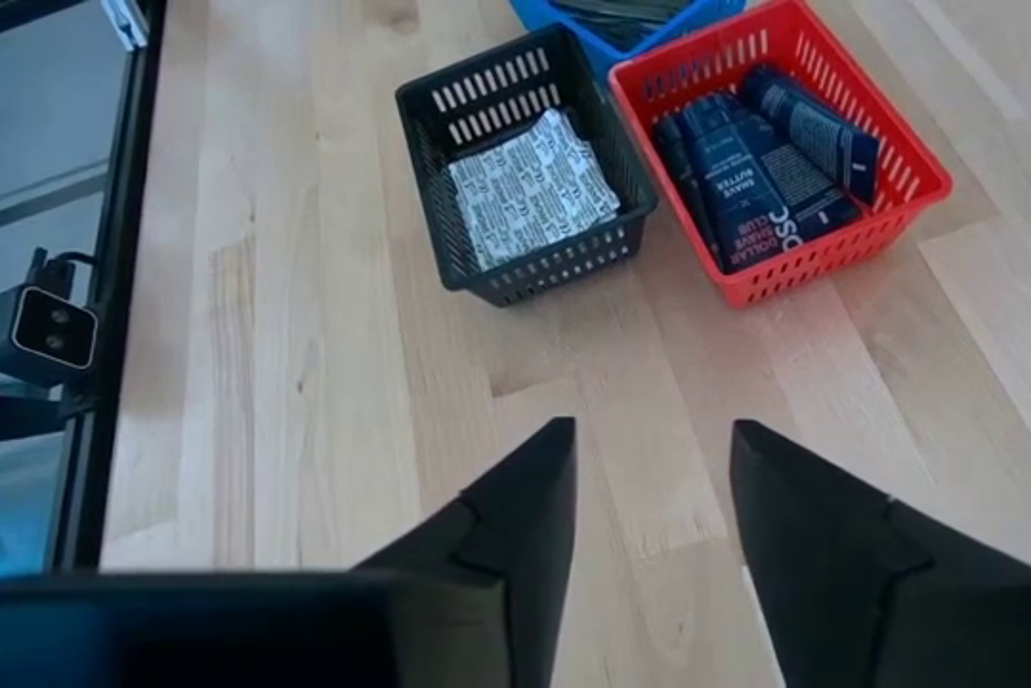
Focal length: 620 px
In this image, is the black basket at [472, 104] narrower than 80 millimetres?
No
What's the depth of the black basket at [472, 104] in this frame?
384 millimetres
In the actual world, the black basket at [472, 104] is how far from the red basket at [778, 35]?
185 millimetres
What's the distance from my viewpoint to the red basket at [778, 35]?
344 millimetres
